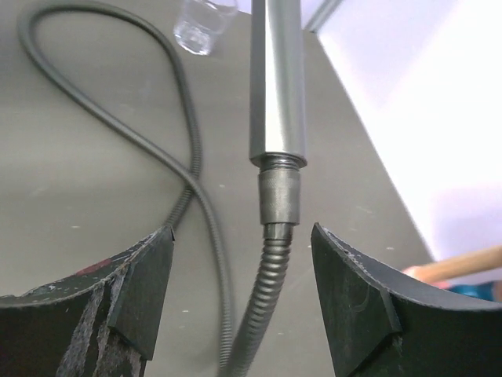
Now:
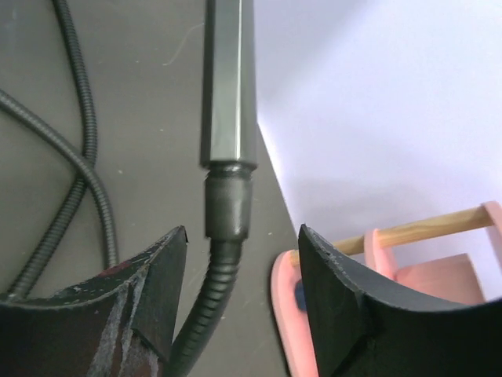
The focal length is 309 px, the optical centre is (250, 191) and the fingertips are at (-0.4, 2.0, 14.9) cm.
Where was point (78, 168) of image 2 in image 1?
[186, 180]
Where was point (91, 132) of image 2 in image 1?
[197, 154]
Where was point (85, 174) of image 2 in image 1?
[191, 185]
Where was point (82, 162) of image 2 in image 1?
[188, 175]
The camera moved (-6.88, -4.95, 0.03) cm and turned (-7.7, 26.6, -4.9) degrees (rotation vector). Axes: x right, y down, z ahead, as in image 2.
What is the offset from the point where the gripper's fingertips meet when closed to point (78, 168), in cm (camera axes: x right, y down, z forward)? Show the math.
Match in image 1: (186, 180)
Lens distortion: small
With the camera's turn undone = (186, 180) rotated by (7.7, -26.6, 4.9) degrees = (7, 115)
Parallax in x = 7 - 78 = -71 px
Pixels from centre = 7 - 250 = -243 px
Depth = (focal length * move right - pixels from centre * move ahead) / parallax = (309 * (-6.88) - (-243) * 0.03) / (-71) = (-2125.92 - (-7.29)) / (-71) = -2118.63 / (-71) = 29.8 cm
Right of the camera: about -16.8 cm
Down from the camera: about -2.2 cm
Offset = (right, down, depth) - fingertips = (-16.8, -2.2, 29.8) - (-0.4, 2.0, 14.9) = (-16.4, -4.2, 14.9) cm
If I closed now, would that point be between the fingertips? no
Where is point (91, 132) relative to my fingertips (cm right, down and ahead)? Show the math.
Match in image 1: (197, 154)
Lens distortion: small
With the camera's turn undone = (197, 154) rotated by (7.7, -26.6, 4.9) degrees = (25, 84)
Parallax in x = 25 - 91 = -66 px
Pixels from centre = 25 - 250 = -225 px
Depth = (focal length * move right - pixels from centre * move ahead) / parallax = (309 * (-6.88) - (-225) * 0.03) / (-66) = (-2125.92 - (-6.75)) / (-66) = -2119.17 / (-66) = 32.1 cm
Right of the camera: about -16.8 cm
Down from the camera: about -6.2 cm
Offset = (right, down, depth) - fingertips = (-16.8, -6.2, 32.1) - (-0.4, 2.0, 14.9) = (-16.4, -8.2, 17.2) cm
If I closed now, would that point be between the fingertips? no
